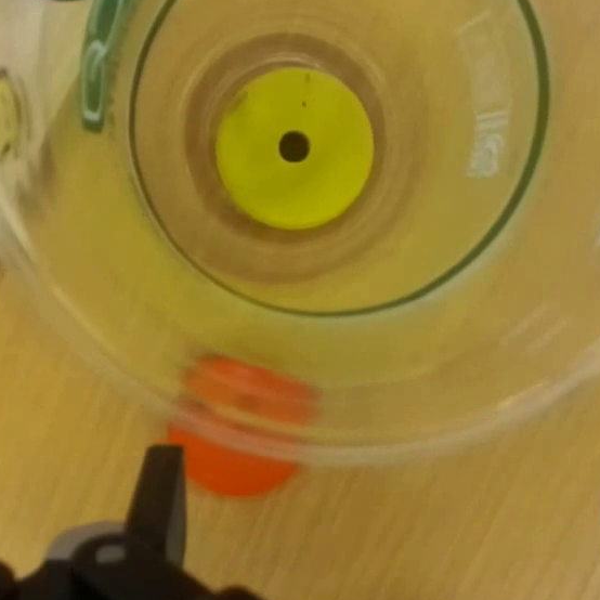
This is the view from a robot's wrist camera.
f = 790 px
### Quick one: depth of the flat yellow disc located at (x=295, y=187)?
About 188 mm

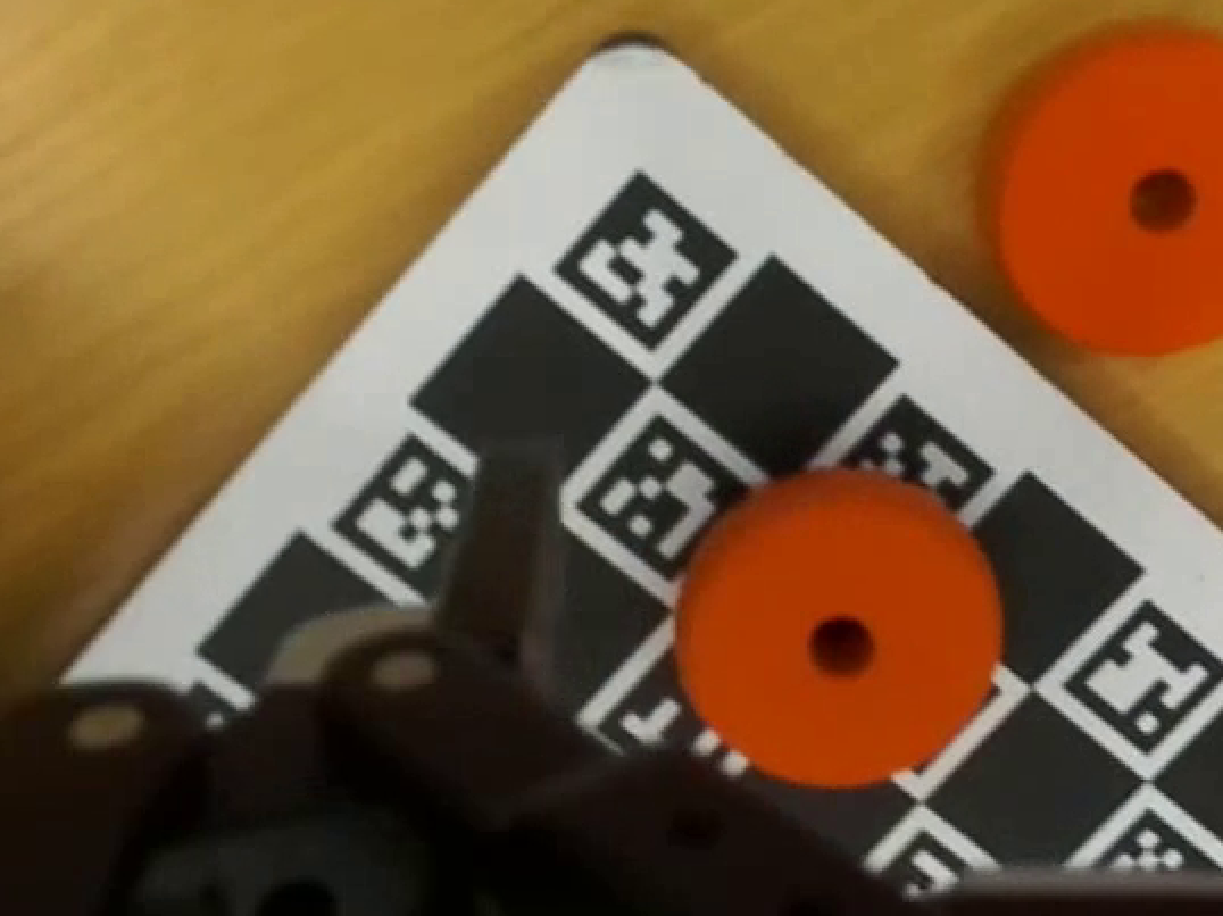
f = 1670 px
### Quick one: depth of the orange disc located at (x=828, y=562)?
About 186 mm

